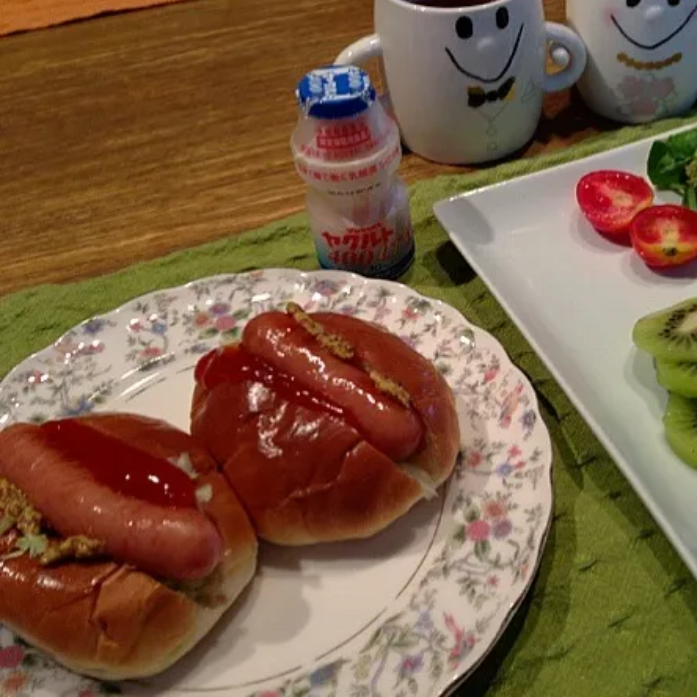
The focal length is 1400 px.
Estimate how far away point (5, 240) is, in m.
0.56
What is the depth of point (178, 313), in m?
0.50
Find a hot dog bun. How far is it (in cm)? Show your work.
Location: (317, 434)
Opposite edges: (195, 393), (456, 459)
Size in pixels = √((456 − 195)² + (459 − 393)²) = 269 px
Physical size ≈ 8.2 cm
Depth = focal length × physical size / size in pixels = 1400 × 8.2 / 269 = 42.7 cm
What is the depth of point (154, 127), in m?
0.63
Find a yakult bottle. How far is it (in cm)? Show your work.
Location: (352, 175)
Opposite edges: (327, 66), (375, 277)
Size in pixels = √((375 − 327)² + (277 − 66)²) = 216 px
Physical size ≈ 7.8 cm
Depth = focal length × physical size / size in pixels = 1400 × 7.8 / 216 = 50.6 cm
